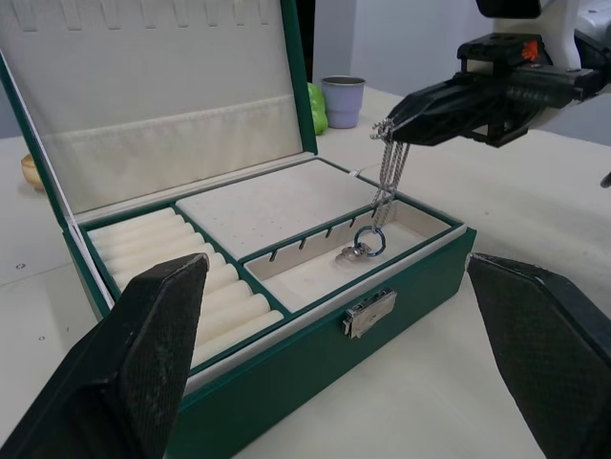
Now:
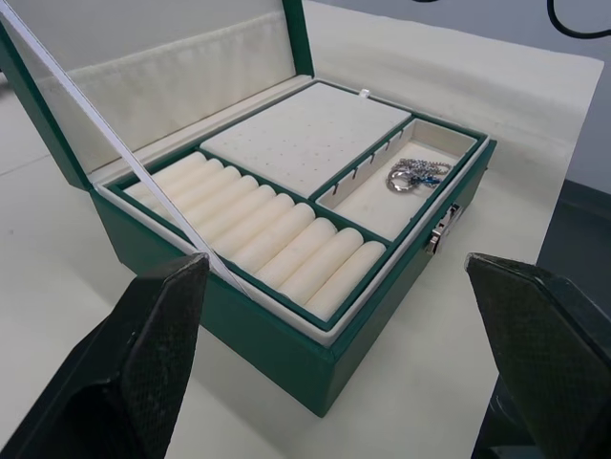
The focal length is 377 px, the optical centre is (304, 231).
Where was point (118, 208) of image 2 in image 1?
[76, 246]
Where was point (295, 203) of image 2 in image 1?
[225, 263]
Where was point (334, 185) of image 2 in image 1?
[272, 252]
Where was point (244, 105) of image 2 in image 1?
[236, 173]
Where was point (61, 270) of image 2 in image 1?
[42, 293]
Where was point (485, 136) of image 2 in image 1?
[461, 223]
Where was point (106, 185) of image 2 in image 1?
[79, 225]
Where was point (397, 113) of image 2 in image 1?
[378, 193]
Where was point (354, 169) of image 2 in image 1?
[301, 240]
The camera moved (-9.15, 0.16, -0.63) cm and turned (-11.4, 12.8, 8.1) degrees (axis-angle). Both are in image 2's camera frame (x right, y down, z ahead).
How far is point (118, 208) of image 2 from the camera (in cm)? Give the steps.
Match in image 1: (76, 246)
Lens distortion: small
Corrected for the turn = (76, 246) rotated by (11.4, -12.8, -8.1) degrees = (-61, 211)
Parallax in x = -61 - 118 = -179 px
Pixels from centre = -61 - 304 = -365 px
Depth = (focal length * move right - pixels from centre * move ahead) / parallax = (377 * (-9.15) - (-365) * (-0.63)) / (-179) = (-3449.55 - 229.95) / (-179) = -3679.5 / (-179) = 20.6 cm
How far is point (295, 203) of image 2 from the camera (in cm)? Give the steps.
Match in image 1: (225, 263)
Lens distortion: small
Corrected for the turn = (225, 263) rotated by (11.4, -12.8, -8.1) degrees = (132, 205)
Parallax in x = 132 - 295 = -163 px
Pixels from centre = 132 - 304 = -172 px
Depth = (focal length * move right - pixels from centre * move ahead) / parallax = (377 * (-9.15) - (-172) * (-0.63)) / (-163) = (-3449.55 - 108.36) / (-163) = -3557.91 / (-163) = 21.8 cm
